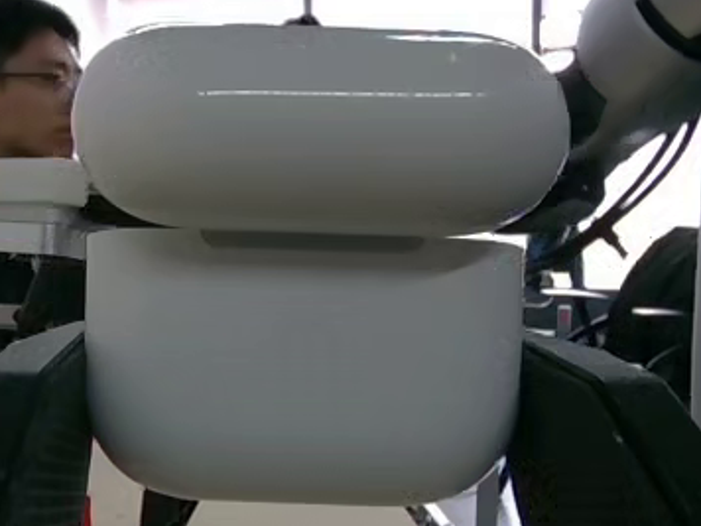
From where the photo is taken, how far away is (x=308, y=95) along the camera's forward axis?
75 mm

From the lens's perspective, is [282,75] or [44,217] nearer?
[282,75]

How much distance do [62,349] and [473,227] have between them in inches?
1.81

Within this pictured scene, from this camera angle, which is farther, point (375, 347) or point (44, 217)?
point (44, 217)

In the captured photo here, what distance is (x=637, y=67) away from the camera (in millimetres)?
350

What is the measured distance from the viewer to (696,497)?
0.07 m

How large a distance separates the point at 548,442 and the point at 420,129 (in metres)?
0.04

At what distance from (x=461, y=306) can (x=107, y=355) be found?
39 mm

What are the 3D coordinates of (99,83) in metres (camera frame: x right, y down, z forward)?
(-0.025, -0.018, 0.075)

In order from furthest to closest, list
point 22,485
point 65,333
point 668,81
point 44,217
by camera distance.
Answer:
point 668,81 > point 44,217 > point 65,333 > point 22,485

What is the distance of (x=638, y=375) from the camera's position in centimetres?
8.1

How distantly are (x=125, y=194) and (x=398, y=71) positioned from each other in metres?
0.03

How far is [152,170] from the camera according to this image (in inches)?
2.95

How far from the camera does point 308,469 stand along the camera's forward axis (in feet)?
0.28

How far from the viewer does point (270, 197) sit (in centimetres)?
7.8

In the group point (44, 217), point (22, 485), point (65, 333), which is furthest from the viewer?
point (44, 217)

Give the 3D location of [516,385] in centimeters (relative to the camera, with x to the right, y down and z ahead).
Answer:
(1.8, 1.4, 8.9)

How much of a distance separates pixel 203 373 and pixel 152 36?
3.6cm

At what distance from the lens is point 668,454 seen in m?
0.07

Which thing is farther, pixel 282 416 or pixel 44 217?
pixel 44 217

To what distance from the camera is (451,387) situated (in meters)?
0.09

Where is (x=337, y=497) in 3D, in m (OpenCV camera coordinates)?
(-0.002, 0.027, 0.087)
